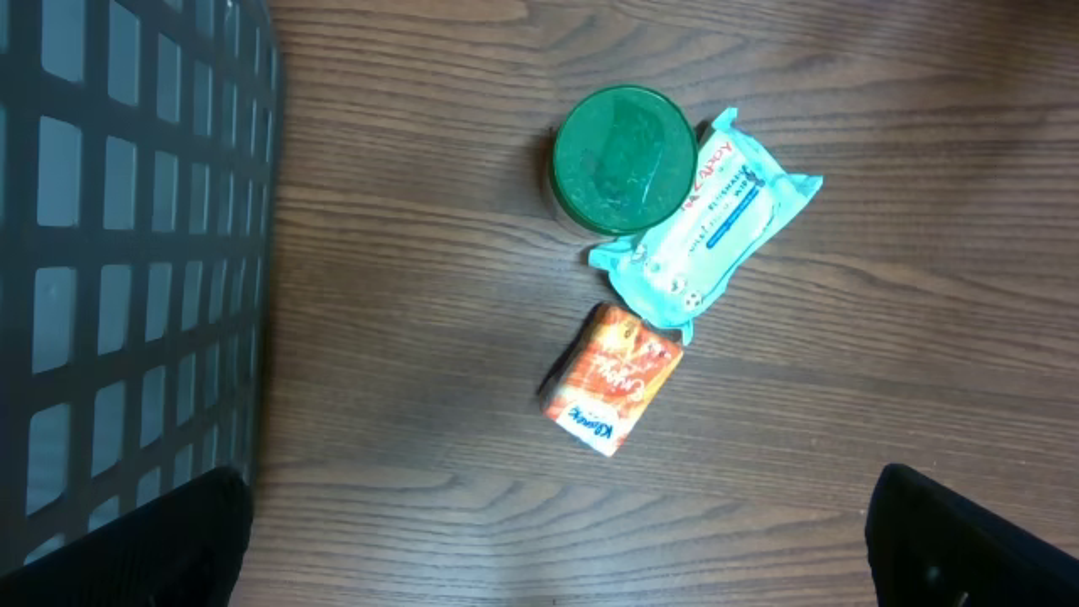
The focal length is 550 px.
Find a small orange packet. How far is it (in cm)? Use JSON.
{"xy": [624, 359], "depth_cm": 30.8}
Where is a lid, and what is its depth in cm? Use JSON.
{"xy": [624, 166], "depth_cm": 24.2}
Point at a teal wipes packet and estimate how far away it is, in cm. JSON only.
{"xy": [668, 263], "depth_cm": 30.6}
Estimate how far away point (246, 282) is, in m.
0.27
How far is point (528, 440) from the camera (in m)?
0.34
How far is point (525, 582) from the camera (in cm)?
34.7
